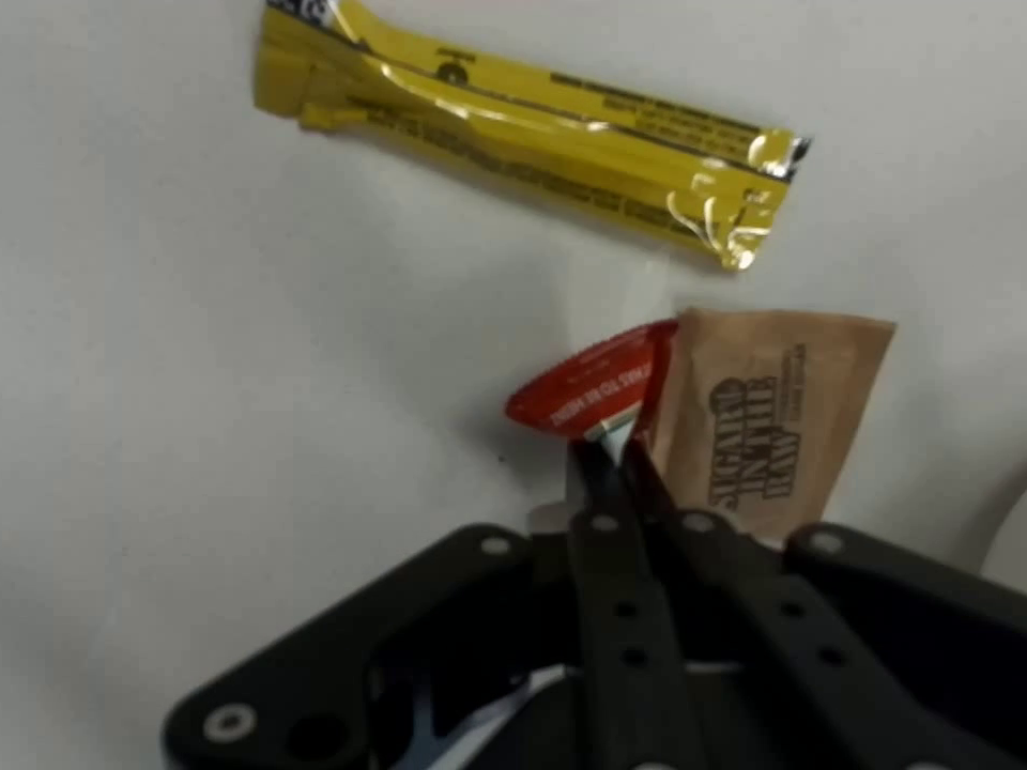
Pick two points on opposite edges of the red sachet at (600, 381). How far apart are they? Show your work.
Real span ≈ 1.5 cm
Edge pixels: (581, 350), (620, 415)
Apparent span = √((620 − 581)² + (415 − 350)²) = 76 px
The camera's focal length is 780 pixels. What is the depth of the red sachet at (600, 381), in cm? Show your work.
Distance = focal length × real span ÷ apparent span = 780 × 1.5 ÷ 76 = 15.4 cm
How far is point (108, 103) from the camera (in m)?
0.146
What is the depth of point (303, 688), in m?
0.090
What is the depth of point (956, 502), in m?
0.205
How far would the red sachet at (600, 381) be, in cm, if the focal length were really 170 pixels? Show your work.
Distance = focal length × real span ÷ apparent span = 170 × 1.5 ÷ 76 = 3.4 cm
